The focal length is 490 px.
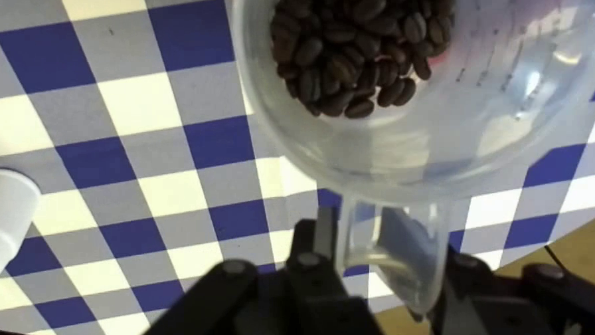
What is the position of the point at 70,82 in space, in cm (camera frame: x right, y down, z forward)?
(-13.5, -5.0, 28.5)

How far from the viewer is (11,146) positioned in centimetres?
30.7

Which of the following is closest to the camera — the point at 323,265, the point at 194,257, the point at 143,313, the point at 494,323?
the point at 494,323

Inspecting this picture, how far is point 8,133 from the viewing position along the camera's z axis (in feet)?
0.99

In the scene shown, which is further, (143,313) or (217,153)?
(143,313)

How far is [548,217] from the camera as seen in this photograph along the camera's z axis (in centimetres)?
45.5

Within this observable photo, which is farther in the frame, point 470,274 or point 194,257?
point 194,257

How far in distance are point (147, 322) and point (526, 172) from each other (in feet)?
1.20

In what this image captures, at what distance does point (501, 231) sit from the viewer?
1.490 ft

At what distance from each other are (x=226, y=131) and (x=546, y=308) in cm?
23.9

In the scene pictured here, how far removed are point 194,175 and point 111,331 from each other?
21.5 centimetres

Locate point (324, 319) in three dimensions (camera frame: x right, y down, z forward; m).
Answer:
(0.005, 0.031, 0.098)

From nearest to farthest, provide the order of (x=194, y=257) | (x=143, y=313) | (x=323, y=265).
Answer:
(x=323, y=265) → (x=194, y=257) → (x=143, y=313)

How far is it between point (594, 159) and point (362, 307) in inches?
15.35

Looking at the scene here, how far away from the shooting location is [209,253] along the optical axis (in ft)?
1.33

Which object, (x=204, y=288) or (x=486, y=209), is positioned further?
(x=486, y=209)

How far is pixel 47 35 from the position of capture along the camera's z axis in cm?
26.4

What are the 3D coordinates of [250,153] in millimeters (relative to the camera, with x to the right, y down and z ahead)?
(-33, -9, 341)

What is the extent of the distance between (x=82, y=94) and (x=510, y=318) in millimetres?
270

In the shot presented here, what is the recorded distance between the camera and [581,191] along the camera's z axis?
0.44 m

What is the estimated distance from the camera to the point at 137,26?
27.0cm

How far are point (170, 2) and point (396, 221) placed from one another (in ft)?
0.61

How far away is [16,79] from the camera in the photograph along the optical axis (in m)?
0.28
